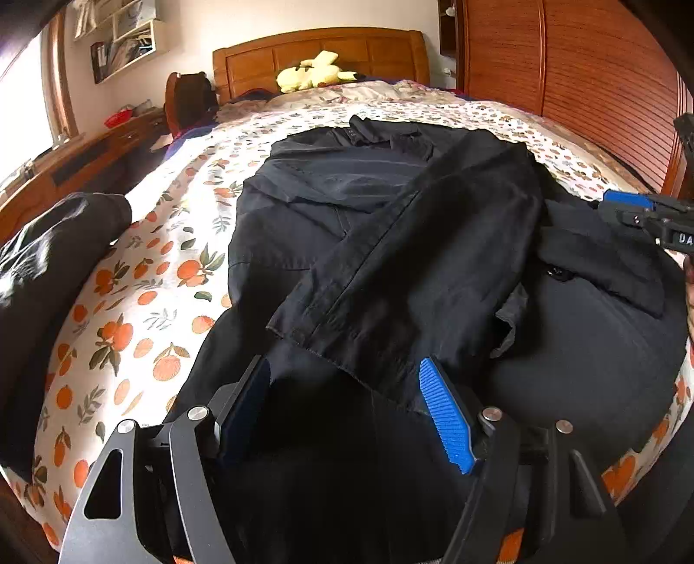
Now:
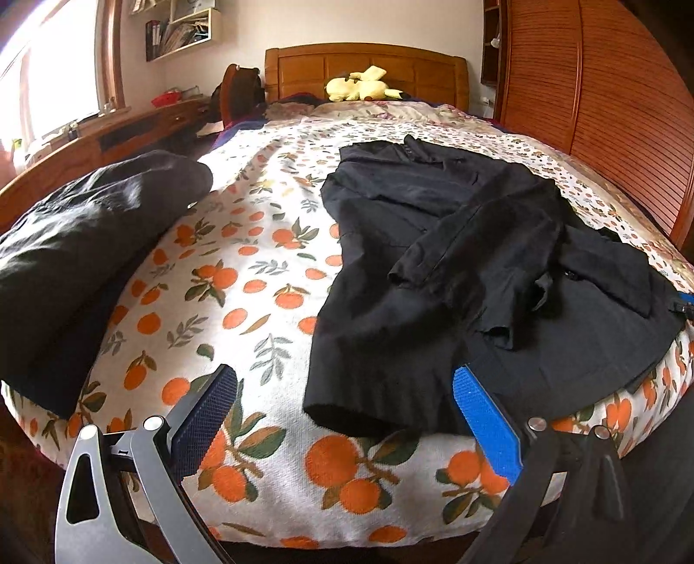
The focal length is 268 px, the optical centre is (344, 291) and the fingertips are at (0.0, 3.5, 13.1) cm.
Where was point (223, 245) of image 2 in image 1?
[129, 293]
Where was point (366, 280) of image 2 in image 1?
[240, 340]
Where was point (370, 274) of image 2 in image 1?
[245, 329]
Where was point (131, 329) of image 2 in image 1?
[53, 403]
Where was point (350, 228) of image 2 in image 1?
[238, 257]
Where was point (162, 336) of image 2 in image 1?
[74, 411]
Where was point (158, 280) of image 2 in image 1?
[76, 341]
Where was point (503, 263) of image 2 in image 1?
[452, 275]
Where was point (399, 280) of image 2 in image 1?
[279, 337]
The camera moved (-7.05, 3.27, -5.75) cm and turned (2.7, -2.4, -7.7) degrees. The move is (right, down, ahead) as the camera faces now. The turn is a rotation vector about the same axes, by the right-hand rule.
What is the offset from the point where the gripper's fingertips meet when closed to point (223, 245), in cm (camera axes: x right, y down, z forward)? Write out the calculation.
In image 1: (129, 293)
Lens distortion: too large to triangulate
Depth ≈ 26.5 cm
Right of the camera ≈ -13.2 cm
Down from the camera ≈ -5.0 cm
Offset = (right, down, depth) − fingertips = (-13.2, -5.0, 26.5) − (0.0, 3.5, 13.1) = (-13.2, -8.5, 13.4) cm
Would closing now pinch that exact spot? no
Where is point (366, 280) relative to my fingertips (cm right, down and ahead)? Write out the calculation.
In image 1: (240, 340)
Lens distortion: small
Corrected for the turn = (240, 340) rotated by (-2.7, 2.4, 7.7) degrees = (245, 339)
Parallax in x = 245 − 366 = -121 px
Pixels from centre = 245 − 344 = -99 px
Depth = (focal length × move right − pixels from centre × move ahead) / parallax = (268 × (-7.05) − (-99) × (-5.75)) / (-121) = (-1889.4 − 569.25) / (-121) = -2458.65 / (-121) = 20.3 cm
Right of the camera = (x − centre x) × depth / focal length = (366 − 344) × 20.3 / 268 = 1.7 cm
Down from the camera = (y − centre y) × depth / focal length = (280 − 291) × 20.3 / 268 = -0.8 cm
Offset = (right, down, depth) − fingertips = (1.7, -0.8, 20.3) − (0.0, 3.5, 13.1) = (1.7, -4.3, 7.2) cm
Would closing now pinch that exact spot? no
